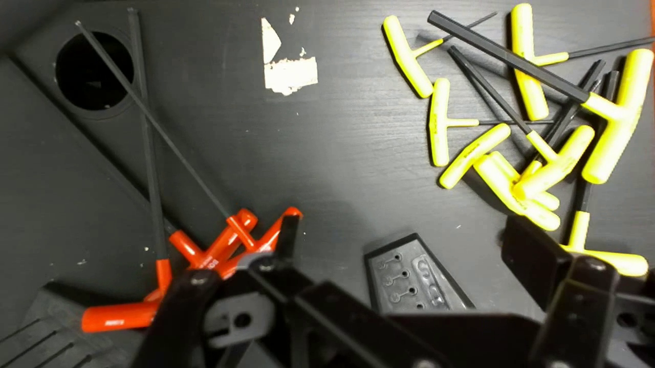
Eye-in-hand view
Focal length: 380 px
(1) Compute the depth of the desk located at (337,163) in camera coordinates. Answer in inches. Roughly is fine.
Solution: 14 inches
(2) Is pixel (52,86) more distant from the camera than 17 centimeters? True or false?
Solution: true
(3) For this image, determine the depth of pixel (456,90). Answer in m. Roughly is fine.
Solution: 0.36 meters
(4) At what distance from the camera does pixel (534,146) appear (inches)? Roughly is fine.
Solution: 14 inches
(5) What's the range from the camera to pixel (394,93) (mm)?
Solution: 356 millimeters
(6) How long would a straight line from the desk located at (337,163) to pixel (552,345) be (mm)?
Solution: 292 millimeters
